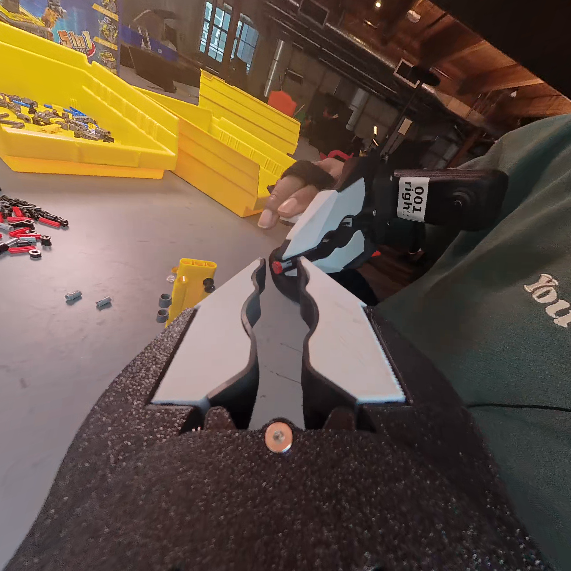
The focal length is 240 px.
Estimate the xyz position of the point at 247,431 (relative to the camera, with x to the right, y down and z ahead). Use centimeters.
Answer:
(-0.8, 3.2, 5.3)

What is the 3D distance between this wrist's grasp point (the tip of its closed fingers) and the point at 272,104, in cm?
321.1

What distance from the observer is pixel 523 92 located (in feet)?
14.277

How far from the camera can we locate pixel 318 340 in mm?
81

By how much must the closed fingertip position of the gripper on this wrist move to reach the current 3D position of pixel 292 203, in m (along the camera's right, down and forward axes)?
(0.005, -0.048, 0.030)

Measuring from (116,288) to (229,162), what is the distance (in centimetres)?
28.2

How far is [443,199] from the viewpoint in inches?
7.89

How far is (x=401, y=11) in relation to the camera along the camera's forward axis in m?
3.996

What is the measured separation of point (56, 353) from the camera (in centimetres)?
16.4

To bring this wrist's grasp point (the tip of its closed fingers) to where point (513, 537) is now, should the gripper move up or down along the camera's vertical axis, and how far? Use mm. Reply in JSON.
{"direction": "down", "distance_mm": 59}

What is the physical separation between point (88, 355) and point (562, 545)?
11.61 inches

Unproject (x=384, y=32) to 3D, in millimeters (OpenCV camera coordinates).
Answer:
(1865, -4792, 4533)

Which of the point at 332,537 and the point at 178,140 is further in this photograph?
the point at 178,140

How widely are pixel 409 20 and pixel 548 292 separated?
6.364 metres

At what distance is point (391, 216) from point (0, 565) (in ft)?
1.050

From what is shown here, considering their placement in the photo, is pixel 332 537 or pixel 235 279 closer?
pixel 332 537

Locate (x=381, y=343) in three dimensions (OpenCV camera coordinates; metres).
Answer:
(0.032, 0.019, 0.080)

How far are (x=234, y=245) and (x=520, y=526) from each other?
1.180ft

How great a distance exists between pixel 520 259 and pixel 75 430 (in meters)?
0.344

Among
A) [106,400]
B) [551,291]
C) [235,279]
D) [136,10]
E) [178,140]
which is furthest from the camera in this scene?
[136,10]

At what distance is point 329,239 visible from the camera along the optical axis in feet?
0.663

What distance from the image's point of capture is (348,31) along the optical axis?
4.496m

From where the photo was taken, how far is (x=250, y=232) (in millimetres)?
421

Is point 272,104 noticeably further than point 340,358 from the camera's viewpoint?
Yes

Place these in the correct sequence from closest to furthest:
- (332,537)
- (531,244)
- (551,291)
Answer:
(332,537) < (551,291) < (531,244)

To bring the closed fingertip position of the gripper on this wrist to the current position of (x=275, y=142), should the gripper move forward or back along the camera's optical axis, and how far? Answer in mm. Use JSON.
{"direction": "forward", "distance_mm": 535}

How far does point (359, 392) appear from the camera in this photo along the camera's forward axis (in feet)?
0.215
